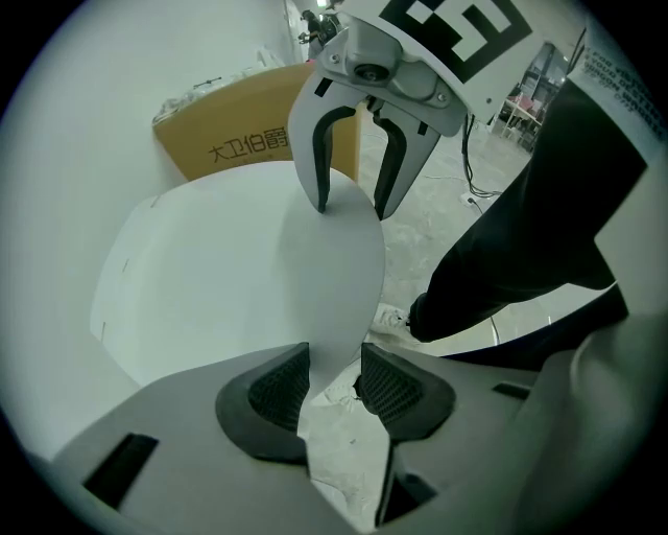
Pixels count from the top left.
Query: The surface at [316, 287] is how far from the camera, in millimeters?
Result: 116 millimeters
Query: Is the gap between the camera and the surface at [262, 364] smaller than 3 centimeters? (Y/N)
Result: N
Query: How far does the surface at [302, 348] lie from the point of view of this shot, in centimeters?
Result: 8.7 centimeters
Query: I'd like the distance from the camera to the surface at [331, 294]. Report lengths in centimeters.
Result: 11.4 centimeters
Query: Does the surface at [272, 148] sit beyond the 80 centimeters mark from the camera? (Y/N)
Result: N
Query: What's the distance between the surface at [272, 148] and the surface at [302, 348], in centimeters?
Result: 66.1 centimeters
